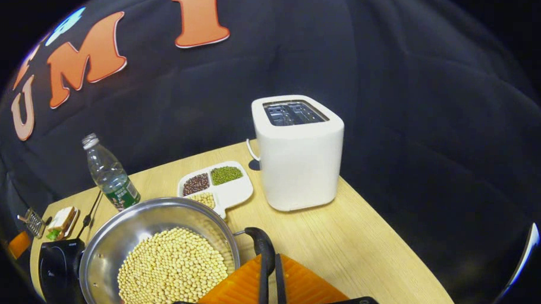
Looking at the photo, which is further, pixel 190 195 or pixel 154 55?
pixel 154 55

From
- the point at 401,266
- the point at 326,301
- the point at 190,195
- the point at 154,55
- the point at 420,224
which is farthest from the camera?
the point at 420,224

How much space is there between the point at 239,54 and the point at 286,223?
55.0 centimetres

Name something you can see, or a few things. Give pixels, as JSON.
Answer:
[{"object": "clear plastic bottle", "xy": [111, 174]}]

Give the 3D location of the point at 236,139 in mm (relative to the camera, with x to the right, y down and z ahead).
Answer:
(-118, -52, 652)

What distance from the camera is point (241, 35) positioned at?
1.604 ft

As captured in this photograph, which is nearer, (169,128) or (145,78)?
(145,78)

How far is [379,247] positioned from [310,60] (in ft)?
2.048

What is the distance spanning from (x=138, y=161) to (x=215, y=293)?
0.636 meters

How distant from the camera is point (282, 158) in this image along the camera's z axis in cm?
24.2

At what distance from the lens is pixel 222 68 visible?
1.728ft

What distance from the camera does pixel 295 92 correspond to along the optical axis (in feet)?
2.059

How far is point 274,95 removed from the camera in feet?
2.062

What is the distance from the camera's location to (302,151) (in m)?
0.237

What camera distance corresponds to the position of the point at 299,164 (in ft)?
0.810

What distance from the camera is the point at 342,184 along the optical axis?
0.342 metres

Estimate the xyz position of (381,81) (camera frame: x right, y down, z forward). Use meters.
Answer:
(0.361, -0.275, 0.512)

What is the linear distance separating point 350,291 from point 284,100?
1.280ft
